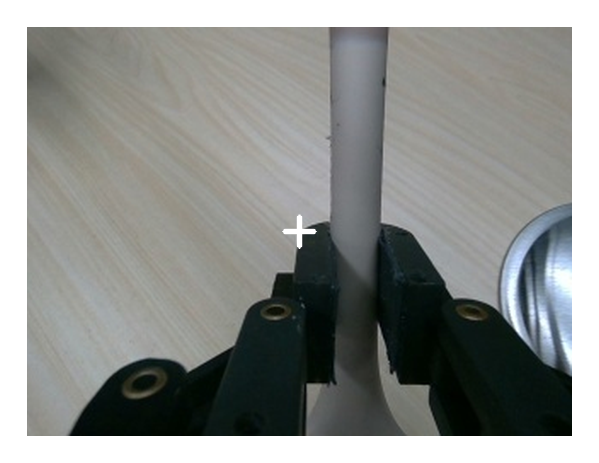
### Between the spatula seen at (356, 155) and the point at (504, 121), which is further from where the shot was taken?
The point at (504, 121)

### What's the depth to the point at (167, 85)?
30.9 cm

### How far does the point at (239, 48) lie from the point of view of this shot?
31.9 cm

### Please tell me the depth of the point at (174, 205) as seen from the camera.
25.8 cm

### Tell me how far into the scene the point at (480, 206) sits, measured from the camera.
23.8 cm

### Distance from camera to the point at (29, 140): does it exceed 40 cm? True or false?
False

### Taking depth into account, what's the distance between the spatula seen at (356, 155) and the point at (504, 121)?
23.8 cm

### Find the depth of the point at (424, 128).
26.9 cm

